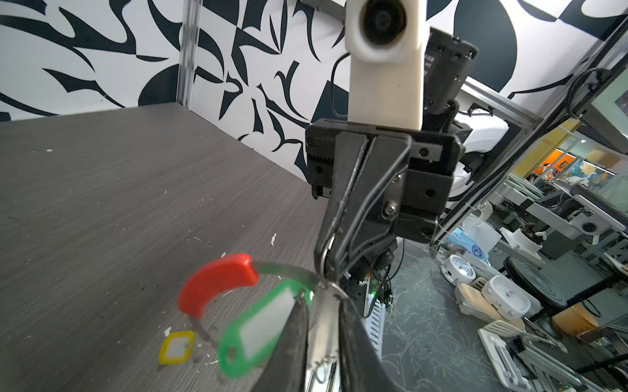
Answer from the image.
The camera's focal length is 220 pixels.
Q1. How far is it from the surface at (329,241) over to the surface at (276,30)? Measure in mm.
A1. That's roughly 741 millimetres.

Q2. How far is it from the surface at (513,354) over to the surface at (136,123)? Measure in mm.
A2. That's roughly 1115 millimetres.

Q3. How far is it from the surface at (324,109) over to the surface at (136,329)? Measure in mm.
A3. That's roughly 635 millimetres.

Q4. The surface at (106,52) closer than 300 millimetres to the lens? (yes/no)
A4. No.

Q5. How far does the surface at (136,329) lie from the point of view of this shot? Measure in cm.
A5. Looks like 28.6 centimetres.

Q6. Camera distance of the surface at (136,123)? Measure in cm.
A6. Looks like 60.0 centimetres.

